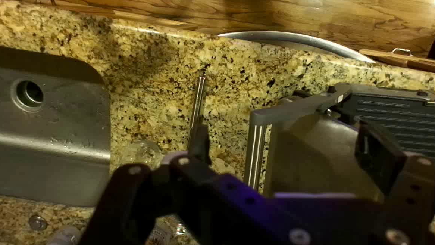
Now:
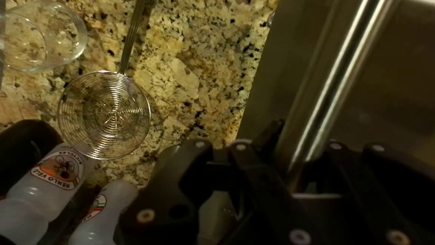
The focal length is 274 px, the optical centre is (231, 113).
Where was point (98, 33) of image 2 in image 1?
[166, 151]
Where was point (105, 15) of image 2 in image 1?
[170, 140]
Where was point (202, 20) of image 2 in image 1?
[231, 133]
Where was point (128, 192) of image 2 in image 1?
out of view
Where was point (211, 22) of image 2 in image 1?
[237, 133]
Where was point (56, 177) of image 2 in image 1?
out of view
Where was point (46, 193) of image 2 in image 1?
out of view
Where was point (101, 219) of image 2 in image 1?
out of view
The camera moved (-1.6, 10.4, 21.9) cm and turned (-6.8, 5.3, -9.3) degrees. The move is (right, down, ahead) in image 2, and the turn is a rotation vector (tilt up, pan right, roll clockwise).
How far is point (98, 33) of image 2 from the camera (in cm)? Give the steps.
Match in image 1: (166, 151)
Lens distortion: small
Without the rotation = (166, 151) rotated by (6.8, -5.3, 9.3) degrees = (136, 106)
Shift in y = 106 − 33 = 73 px
Pixels from centre = 106 − 113 = -7 px
Depth = (focal length × move down − pixels from centre × move ahead) / shift = (274 × 10.4 − (-7) × 21.9) / 73 = (2849.6 − (-153.3)) / 73 = 3002.9 / 73 = 41.1 cm
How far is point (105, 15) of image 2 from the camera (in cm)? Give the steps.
Match in image 1: (170, 140)
Lens distortion: small
Without the rotation = (170, 140) rotated by (6.8, -5.3, 9.3) degrees = (142, 95)
Shift in y = 95 − 15 = 80 px
Pixels from centre = 95 − 113 = -18 px
Depth = (focal length × move down − pixels from centre × move ahead) / shift = (274 × 10.4 − (-18) × 21.9) / 80 = (2849.6 − (-394.2)) / 80 = 3243.8 / 80 = 40.5 cm
